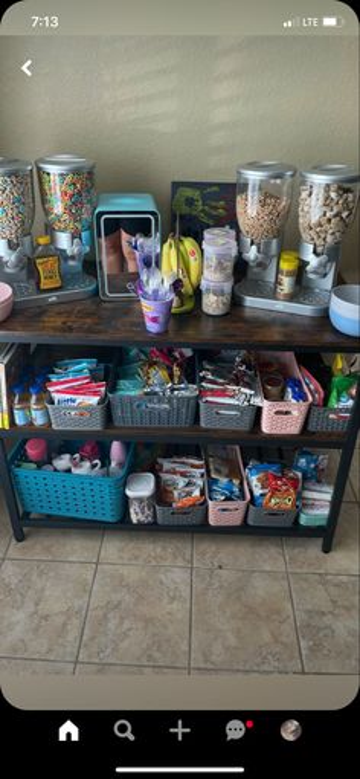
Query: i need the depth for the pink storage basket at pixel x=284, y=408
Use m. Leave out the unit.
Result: 2.001
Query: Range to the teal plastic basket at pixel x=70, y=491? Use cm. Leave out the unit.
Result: 219.3
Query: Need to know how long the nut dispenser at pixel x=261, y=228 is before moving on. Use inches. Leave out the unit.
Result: 15.6
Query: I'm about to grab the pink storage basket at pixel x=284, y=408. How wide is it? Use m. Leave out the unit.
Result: 0.134
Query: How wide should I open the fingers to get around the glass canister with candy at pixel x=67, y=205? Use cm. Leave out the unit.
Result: 14.2
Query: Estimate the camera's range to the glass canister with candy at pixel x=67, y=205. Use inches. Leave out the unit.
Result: 76.5
